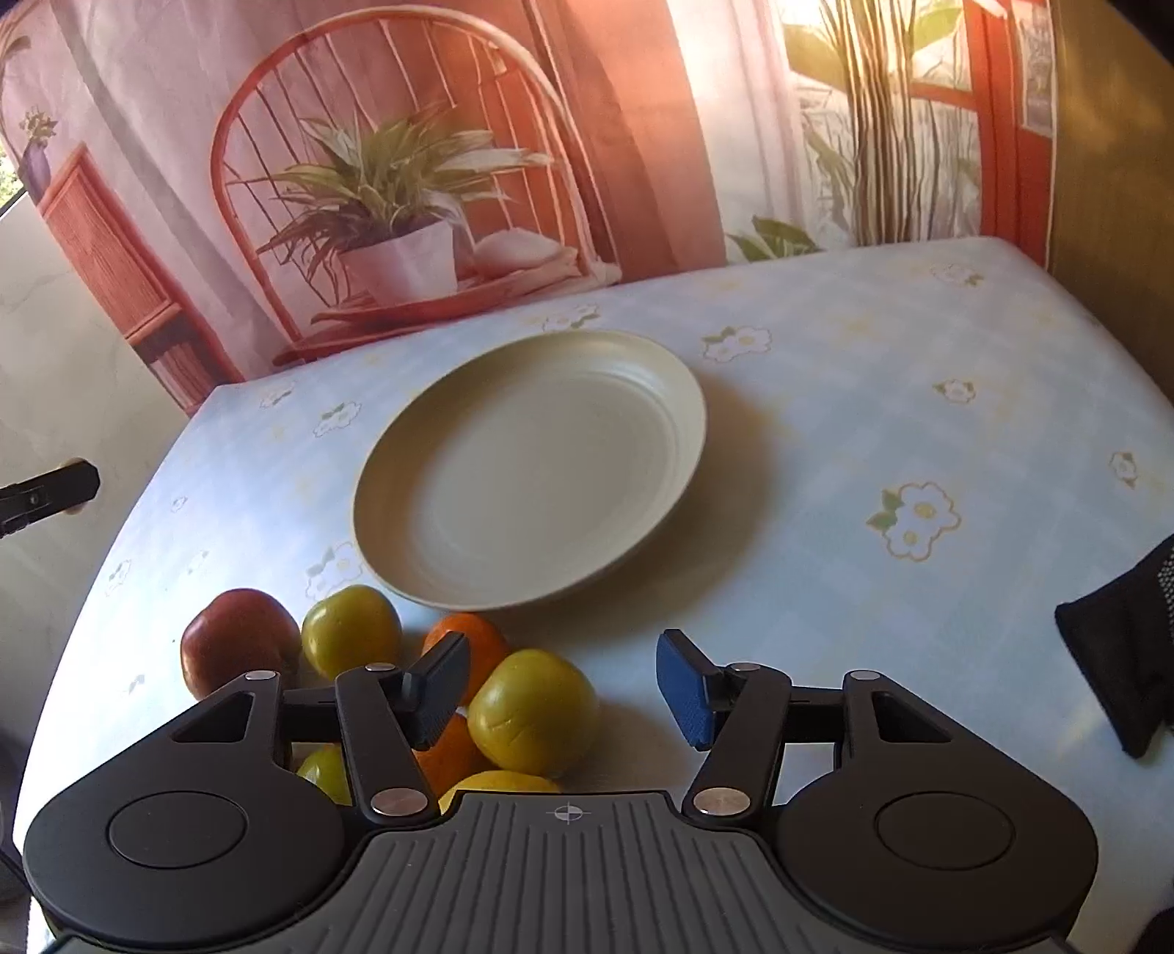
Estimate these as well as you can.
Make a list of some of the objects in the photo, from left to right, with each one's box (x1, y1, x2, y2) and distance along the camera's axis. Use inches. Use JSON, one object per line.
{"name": "red apple", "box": [180, 589, 301, 699], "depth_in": 8.9}
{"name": "yellow fruit", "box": [302, 585, 401, 680], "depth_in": 8.8}
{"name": "beige plate", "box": [353, 331, 706, 611], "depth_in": 11.7}
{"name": "orange fruit", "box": [415, 714, 491, 795], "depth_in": 7.2}
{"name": "orange fruit", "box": [422, 613, 511, 706], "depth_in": 8.2}
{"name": "yellow fruit", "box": [439, 770, 560, 812], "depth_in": 5.8}
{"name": "yellow fruit", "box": [467, 649, 599, 777], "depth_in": 6.6}

